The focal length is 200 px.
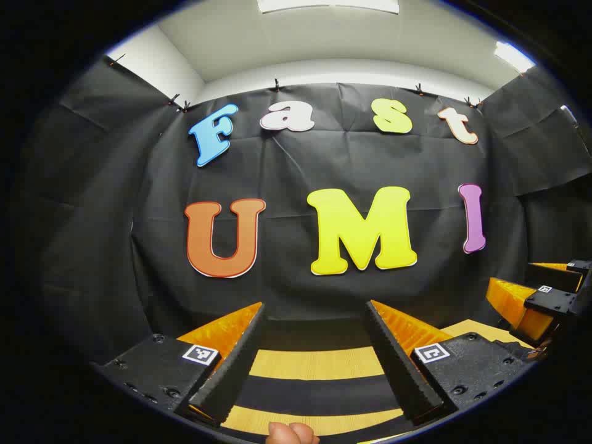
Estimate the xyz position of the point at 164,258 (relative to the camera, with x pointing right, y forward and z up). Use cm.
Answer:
(-51.0, 62.4, -15.2)

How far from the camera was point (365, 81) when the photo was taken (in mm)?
738

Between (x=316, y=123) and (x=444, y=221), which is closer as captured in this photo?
(x=444, y=221)

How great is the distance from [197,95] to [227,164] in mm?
772

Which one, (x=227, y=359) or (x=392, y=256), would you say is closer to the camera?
(x=227, y=359)

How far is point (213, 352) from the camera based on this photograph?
72 millimetres

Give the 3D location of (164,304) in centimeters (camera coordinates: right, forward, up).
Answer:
(-54.9, 60.8, -37.2)

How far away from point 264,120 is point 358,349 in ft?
3.468

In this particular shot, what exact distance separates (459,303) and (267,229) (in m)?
0.826

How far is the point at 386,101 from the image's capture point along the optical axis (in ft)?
2.203

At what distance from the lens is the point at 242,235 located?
0.614 meters

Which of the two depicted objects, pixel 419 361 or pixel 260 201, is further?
pixel 260 201

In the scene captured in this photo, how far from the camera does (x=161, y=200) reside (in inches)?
25.89

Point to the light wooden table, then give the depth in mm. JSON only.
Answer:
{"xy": [315, 364], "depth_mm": 453}

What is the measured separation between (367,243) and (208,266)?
0.532 m

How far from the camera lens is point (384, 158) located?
2.062 ft

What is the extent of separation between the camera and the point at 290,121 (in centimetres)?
70.3

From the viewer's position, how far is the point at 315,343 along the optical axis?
56.7 centimetres
